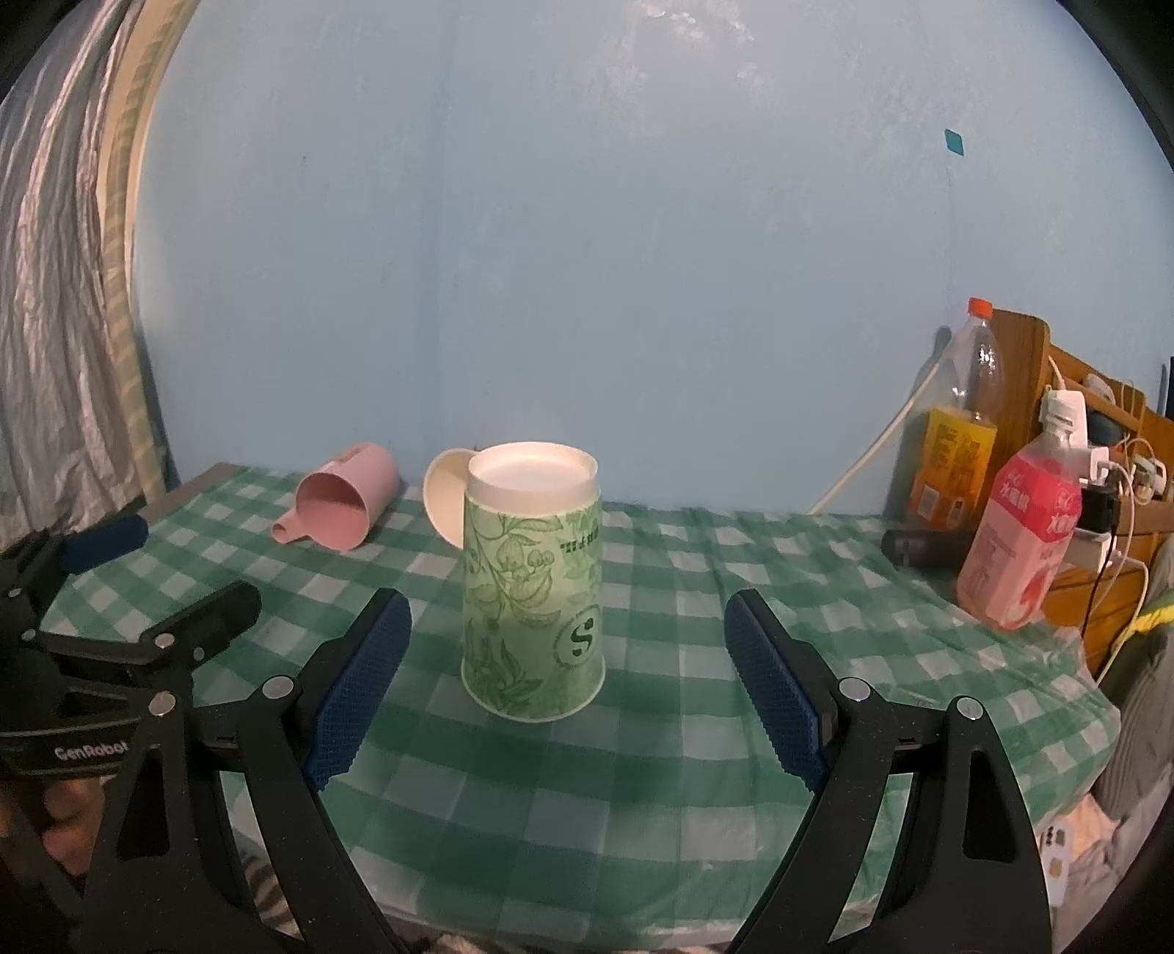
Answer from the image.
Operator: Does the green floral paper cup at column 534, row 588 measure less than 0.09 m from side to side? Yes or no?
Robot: Yes.
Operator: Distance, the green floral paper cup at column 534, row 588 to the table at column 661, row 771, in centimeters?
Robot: 11.6 cm.
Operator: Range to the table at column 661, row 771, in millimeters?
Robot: 186 mm.
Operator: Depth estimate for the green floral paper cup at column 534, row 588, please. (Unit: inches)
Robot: 7.4 in.
